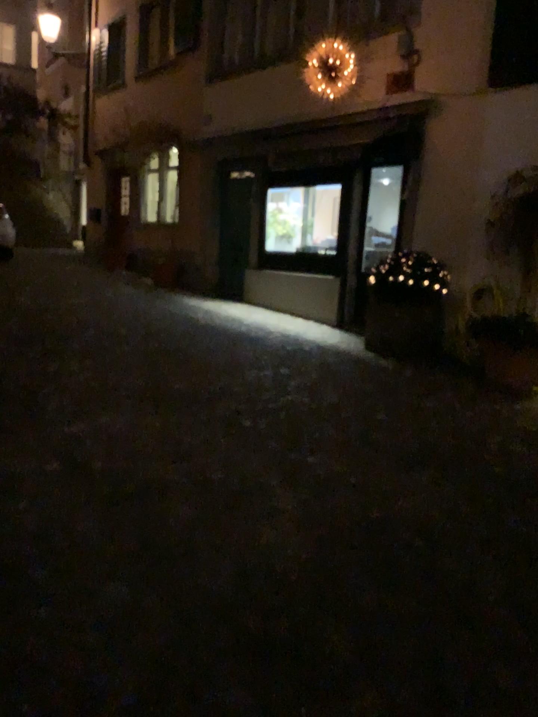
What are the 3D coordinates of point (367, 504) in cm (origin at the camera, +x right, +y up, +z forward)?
(50, -78, 305)

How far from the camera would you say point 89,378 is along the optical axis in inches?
188

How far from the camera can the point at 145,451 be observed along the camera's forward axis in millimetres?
3496

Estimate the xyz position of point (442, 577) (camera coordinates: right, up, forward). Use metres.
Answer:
(0.70, -0.91, 2.43)

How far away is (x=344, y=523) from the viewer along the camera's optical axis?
2.84 meters

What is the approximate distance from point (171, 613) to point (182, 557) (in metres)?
0.36

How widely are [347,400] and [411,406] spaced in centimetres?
51

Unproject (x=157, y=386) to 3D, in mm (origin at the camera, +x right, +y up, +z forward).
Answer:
(-867, -280, 4707)

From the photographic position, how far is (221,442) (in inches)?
147

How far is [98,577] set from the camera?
7.44 ft

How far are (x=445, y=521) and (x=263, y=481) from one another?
0.94 m

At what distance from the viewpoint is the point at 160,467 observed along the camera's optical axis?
329 centimetres

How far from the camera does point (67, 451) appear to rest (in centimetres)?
342

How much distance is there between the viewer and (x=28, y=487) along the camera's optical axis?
2.92 meters

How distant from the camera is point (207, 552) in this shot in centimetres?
252
